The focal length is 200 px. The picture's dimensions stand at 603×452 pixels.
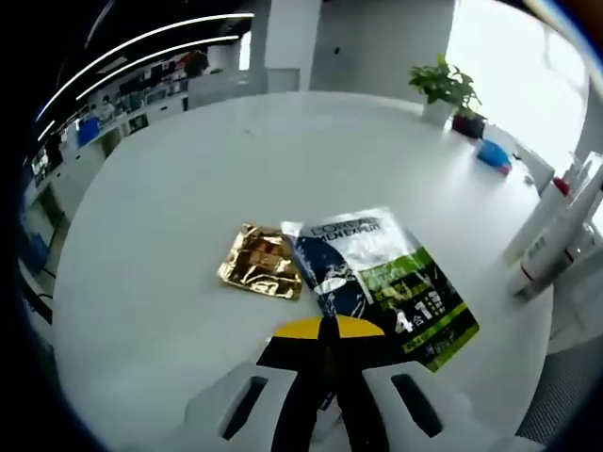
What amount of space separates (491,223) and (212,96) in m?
1.152

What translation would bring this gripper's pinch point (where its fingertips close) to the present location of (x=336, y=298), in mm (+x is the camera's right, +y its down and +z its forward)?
(13, -4, 9)

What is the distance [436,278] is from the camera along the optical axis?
149mm

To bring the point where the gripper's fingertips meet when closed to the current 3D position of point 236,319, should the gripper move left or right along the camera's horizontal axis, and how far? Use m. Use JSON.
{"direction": "left", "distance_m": 0.054}

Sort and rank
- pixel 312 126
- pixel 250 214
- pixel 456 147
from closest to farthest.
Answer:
pixel 250 214 → pixel 312 126 → pixel 456 147

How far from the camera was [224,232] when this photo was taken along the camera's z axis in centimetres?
16.7

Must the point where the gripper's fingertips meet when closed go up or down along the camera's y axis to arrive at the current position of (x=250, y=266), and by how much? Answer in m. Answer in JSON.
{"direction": "up", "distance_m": 0.024}

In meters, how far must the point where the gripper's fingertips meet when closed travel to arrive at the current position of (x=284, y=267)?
0.042

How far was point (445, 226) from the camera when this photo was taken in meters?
0.202

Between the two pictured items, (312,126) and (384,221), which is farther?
(312,126)

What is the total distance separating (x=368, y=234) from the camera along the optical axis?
18.1cm

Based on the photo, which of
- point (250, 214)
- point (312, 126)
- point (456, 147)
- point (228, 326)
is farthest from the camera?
point (456, 147)

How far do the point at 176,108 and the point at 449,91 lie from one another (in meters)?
2.099

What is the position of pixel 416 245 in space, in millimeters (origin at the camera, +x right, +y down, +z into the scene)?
(90, 13, 175)

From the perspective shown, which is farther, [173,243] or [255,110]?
[255,110]

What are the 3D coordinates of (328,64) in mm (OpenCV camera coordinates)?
(94, -2401, 2133)

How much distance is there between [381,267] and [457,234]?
122mm

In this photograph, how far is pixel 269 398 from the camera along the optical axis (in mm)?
44

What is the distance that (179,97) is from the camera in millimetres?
1199

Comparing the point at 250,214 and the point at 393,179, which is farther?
the point at 393,179

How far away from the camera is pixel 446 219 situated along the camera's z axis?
8.29 inches

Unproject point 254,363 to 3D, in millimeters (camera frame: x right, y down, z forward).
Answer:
(-25, 50, 61)

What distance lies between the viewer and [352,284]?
0.141 meters

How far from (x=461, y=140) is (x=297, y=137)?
66.2 cm

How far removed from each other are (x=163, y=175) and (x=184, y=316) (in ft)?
0.787

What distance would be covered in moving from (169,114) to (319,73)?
2147 mm

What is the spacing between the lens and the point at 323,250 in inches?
6.34
